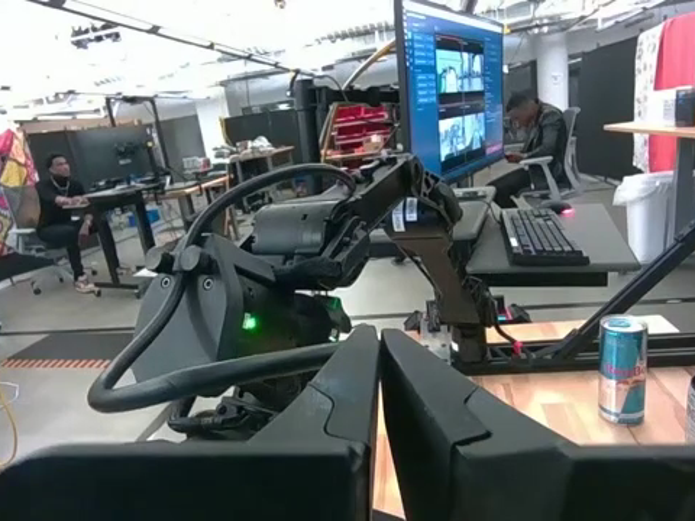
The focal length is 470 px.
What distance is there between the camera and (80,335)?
11.067 feet

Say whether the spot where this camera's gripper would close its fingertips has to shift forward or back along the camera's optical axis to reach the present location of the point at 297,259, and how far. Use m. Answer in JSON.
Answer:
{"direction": "forward", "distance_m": 0.179}

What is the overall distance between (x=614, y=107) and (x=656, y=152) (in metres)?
0.973

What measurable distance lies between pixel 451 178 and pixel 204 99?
4.829 meters

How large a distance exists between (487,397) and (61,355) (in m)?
3.605

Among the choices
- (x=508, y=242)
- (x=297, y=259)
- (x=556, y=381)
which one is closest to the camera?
(x=297, y=259)

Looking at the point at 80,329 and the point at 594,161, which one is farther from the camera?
the point at 594,161

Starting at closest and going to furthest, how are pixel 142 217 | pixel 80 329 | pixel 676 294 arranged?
pixel 676 294, pixel 80 329, pixel 142 217

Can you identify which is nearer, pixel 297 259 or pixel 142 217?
pixel 297 259

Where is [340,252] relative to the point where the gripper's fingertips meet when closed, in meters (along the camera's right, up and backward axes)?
(-0.011, 0.025, -0.181)

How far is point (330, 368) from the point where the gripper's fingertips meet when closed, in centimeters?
3.2

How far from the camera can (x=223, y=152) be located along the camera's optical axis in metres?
5.534

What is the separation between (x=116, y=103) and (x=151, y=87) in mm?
404

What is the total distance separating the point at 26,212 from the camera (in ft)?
14.183

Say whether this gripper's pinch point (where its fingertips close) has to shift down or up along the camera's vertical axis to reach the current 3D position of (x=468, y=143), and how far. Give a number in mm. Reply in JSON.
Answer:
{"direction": "up", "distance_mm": 332}

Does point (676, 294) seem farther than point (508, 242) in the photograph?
Yes

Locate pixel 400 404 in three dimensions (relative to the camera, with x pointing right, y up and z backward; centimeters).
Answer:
(0.9, -2.6, -8.3)

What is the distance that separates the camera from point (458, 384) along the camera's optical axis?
0.245ft

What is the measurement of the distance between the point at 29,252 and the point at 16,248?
194 mm

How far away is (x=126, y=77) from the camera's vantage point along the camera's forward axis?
4949 millimetres

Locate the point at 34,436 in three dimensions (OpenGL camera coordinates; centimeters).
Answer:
(-152.0, -85.3, -220.7)

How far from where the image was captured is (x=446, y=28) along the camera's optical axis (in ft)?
3.550

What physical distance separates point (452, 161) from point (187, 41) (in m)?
4.499

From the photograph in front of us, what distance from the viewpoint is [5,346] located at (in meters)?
3.303

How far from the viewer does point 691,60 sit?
3.342m

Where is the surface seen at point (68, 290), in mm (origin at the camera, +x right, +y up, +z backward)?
(-2701, -288, -4449)

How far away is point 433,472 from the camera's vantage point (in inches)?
2.63
